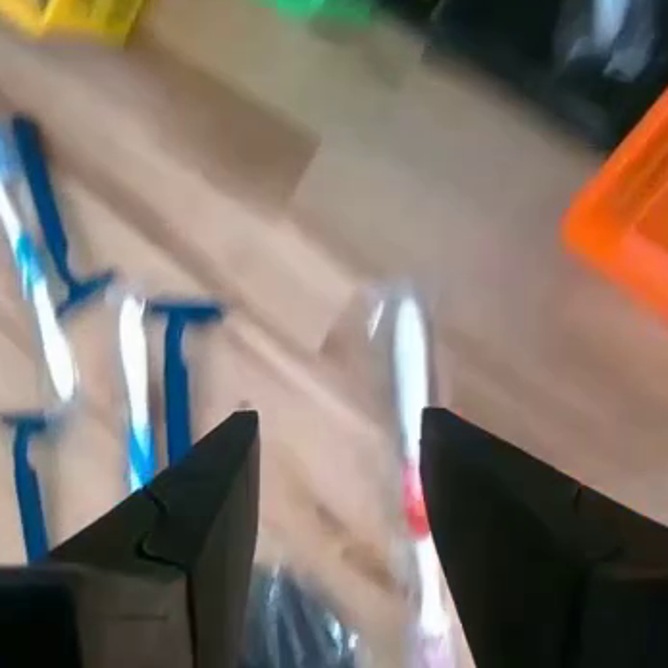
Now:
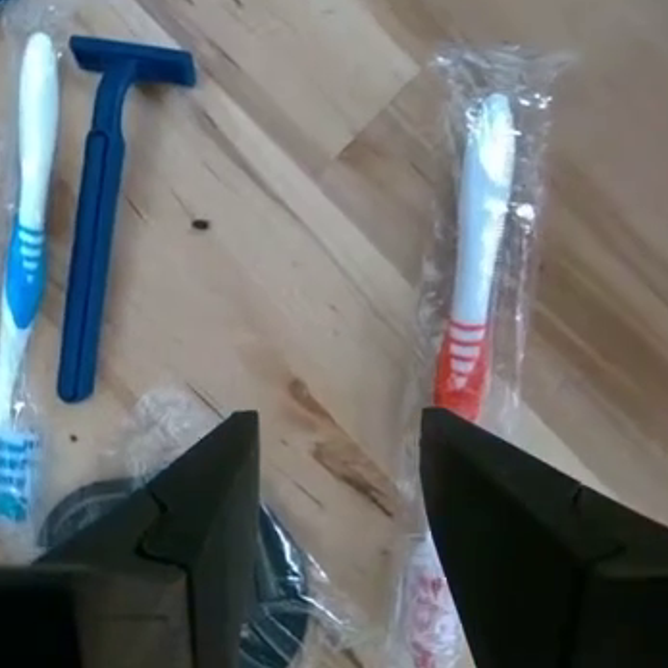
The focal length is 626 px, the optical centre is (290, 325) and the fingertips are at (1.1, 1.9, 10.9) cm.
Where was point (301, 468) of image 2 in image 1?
[336, 567]
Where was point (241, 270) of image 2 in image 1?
[274, 434]
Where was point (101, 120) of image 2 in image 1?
[170, 344]
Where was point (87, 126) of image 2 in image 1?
[162, 349]
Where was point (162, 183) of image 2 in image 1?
[217, 385]
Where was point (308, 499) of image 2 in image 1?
[344, 588]
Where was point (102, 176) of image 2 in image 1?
[176, 386]
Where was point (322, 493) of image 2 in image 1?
[352, 584]
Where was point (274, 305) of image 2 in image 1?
[298, 456]
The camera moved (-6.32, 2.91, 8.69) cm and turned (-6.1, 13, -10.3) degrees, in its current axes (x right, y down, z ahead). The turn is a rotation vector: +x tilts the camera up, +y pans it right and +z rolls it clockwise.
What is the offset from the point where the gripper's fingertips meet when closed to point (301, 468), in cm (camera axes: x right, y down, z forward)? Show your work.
Same point in image 1: (336, 567)
Lens distortion: small
Corrected for the turn = (336, 567) rotated by (6.1, -13, 10.3) degrees = (157, 488)
Disparity in x = 157 - 301 = -144 px
Pixels from centre = 157 - 290 = -133 px
Depth = (focal length * move right - pixels from centre * move ahead) / disparity = (626 * (-6.32) - (-133) * 8.69) / (-144) = (-3956.32 - (-1155.77)) / (-144) = -2800.55 / (-144) = 19.4 cm
Right of the camera = (x - centre x) * depth / focal length = (301 - 290) * 19.4 / 626 = 0.3 cm
Down from the camera = (y - centre y) * depth / focal length = (468 - 325) * 19.4 / 626 = 4.4 cm
From the fingertips = (right, down, depth) - fingertips = (0.3, 4.4, 19.4) - (1.1, 1.9, 10.9) = (-0.8, 2.5, 8.5) cm
Between the fingers? no
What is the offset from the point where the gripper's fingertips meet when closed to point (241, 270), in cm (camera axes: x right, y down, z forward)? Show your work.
Same point in image 1: (274, 434)
Lens distortion: small
Corrected for the turn = (274, 434) rotated by (6.1, -13, 10.3) degrees = (116, 351)
Disparity in x = 116 - 241 = -125 px
Pixels from centre = 116 - 290 = -174 px
Depth = (focal length * move right - pixels from centre * move ahead) / disparity = (626 * (-6.32) - (-174) * 8.69) / (-125) = (-3956.32 - (-1512.06)) / (-125) = -2444.26 / (-125) = 19.6 cm
Right of the camera = (x - centre x) * depth / focal length = (241 - 290) * 19.6 / 626 = -1.5 cm
Down from the camera = (y - centre y) * depth / focal length = (270 - 325) * 19.6 / 626 = -1.7 cm
From the fingertips = (right, down, depth) - fingertips = (-1.5, -1.7, 19.6) - (1.1, 1.9, 10.9) = (-2.6, -3.6, 8.7) cm
Between the fingers? no
